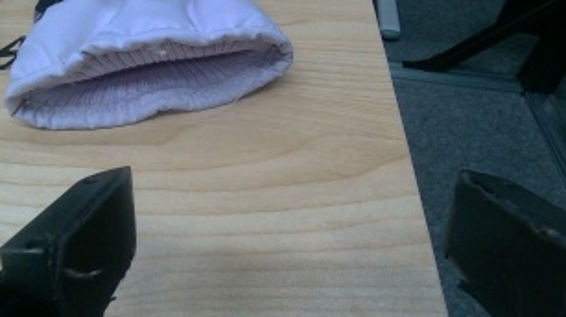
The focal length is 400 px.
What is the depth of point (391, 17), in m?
1.390
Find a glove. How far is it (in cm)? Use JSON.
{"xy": [152, 41], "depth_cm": 15.0}
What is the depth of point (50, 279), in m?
0.062
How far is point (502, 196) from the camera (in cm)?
7.7
